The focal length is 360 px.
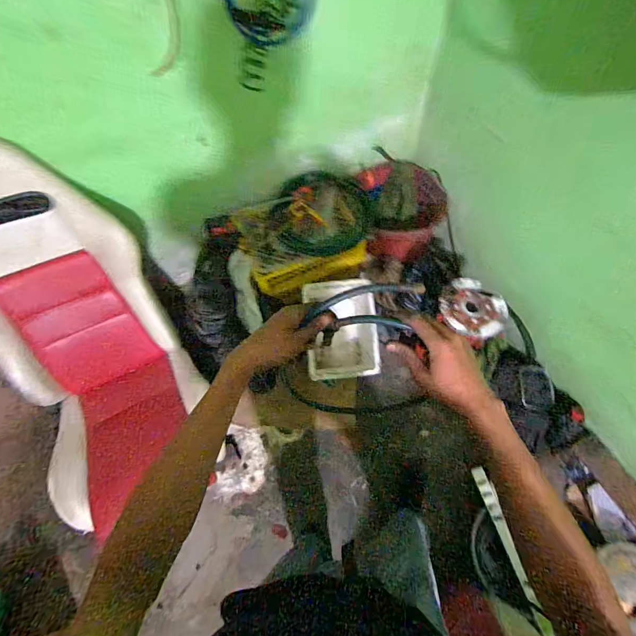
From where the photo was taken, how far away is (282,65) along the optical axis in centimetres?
112.7

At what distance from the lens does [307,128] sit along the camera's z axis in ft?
4.22

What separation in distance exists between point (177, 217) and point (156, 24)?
577mm

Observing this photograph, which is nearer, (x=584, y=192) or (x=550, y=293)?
(x=584, y=192)

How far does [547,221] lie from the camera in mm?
1224

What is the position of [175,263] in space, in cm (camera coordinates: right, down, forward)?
(-54.7, -21.3, 140.7)

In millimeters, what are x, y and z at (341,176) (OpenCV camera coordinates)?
(93, -560, 1383)

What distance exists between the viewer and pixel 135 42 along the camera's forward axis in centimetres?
92.1

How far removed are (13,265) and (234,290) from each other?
62.7 cm

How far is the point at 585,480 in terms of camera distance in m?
1.20

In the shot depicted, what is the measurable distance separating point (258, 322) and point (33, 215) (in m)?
0.72

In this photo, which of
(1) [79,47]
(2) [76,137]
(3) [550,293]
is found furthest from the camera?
(3) [550,293]

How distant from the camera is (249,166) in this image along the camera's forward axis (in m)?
1.30

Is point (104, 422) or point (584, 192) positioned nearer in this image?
point (584, 192)

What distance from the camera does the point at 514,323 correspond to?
4.471ft

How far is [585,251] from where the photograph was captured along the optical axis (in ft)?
3.60

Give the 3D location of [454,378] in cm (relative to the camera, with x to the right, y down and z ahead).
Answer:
(15.6, 6.8, 40.2)

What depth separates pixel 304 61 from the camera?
3.758 ft

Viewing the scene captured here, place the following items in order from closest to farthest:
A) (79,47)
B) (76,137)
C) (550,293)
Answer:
(79,47) < (76,137) < (550,293)

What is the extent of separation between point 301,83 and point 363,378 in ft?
3.46

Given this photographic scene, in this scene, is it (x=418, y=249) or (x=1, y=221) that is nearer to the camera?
(x=1, y=221)

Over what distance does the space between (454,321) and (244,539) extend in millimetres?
999

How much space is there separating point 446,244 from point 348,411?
0.82 meters
